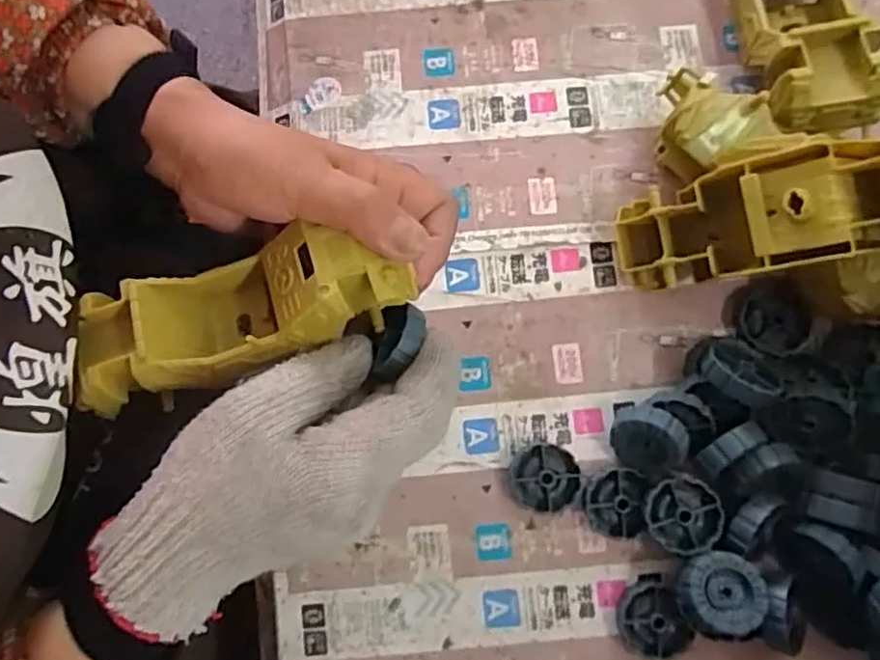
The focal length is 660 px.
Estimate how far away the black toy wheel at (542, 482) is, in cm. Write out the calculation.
Edges: (504, 478), (581, 478)
Real size ≈ 4.3 cm
Apparent size = 581 - 504 = 77 px
Distance = focal length × real size / apparent size = 660 × 4.3 / 77 = 36.9 cm
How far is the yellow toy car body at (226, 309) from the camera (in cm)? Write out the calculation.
Edges: (75, 386), (415, 273)
Real size ≈ 16.9 cm
Apparent size = √((415 - 75)² + (386 - 273)²) = 358 px
Distance = focal length × real size / apparent size = 660 × 16.9 / 358 = 31.2 cm
